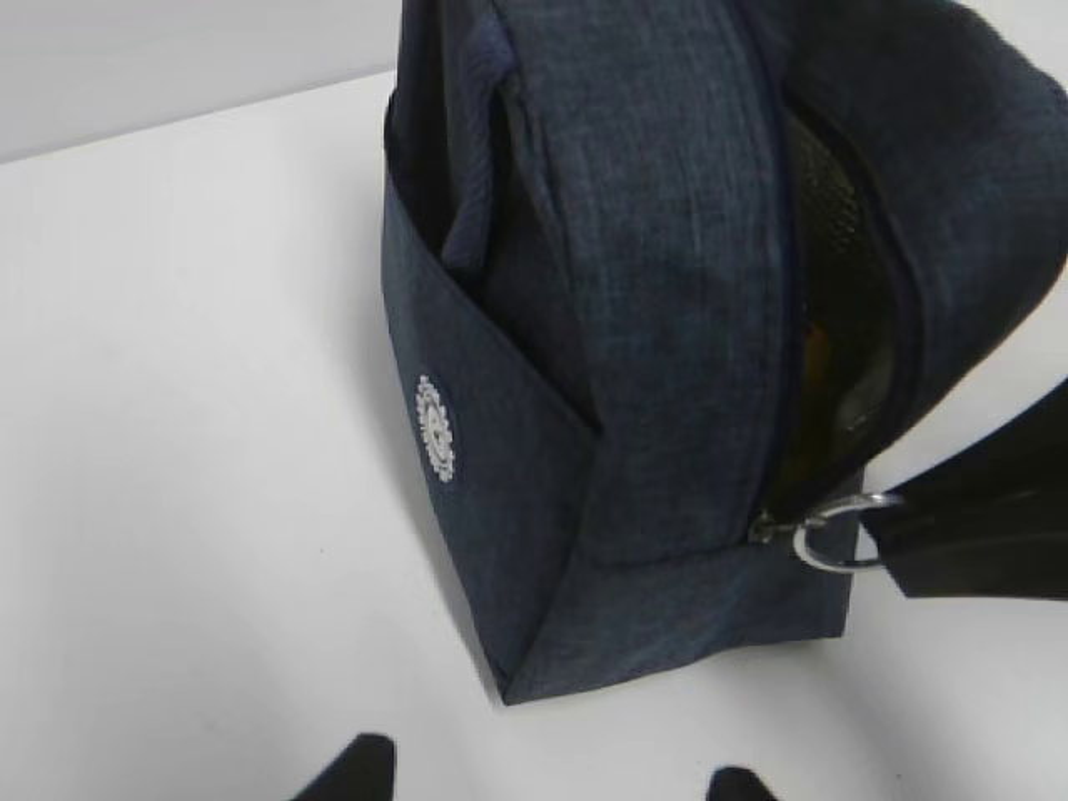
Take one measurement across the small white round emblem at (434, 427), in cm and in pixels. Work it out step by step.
True span ≈ 3.5 cm
Edges: (423, 375), (447, 483)
Span in the image = sqrt((447 - 423)^2 + (483 - 375)^2) = 111 px
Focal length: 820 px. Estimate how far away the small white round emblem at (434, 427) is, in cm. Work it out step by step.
Distance from the camera = focal length * true span / span in the image = 820 * 3.5 / 111 = 25.9 cm
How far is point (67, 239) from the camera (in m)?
0.40
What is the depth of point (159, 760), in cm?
24.1
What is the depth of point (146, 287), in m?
0.38
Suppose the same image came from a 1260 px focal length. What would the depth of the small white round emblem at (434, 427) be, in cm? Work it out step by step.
Distance from the camera = focal length * true span / span in the image = 1260 * 3.5 / 111 = 39.7 cm
